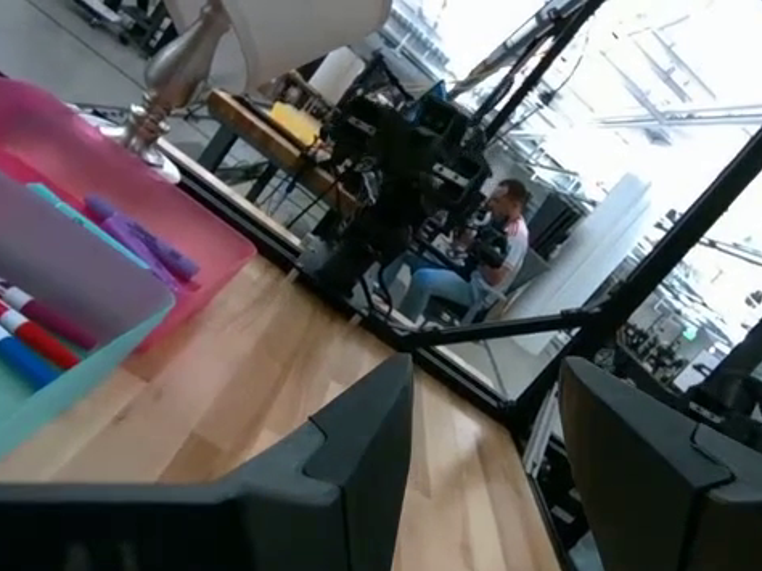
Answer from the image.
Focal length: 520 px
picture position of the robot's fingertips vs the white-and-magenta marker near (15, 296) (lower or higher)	lower
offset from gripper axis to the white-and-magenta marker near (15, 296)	left by 28.8cm; down by 6.0cm
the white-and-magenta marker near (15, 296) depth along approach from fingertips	21.1cm
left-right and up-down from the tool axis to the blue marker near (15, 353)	left by 26.5cm; down by 8.1cm
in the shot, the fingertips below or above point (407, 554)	above
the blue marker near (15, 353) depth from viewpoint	30.2cm
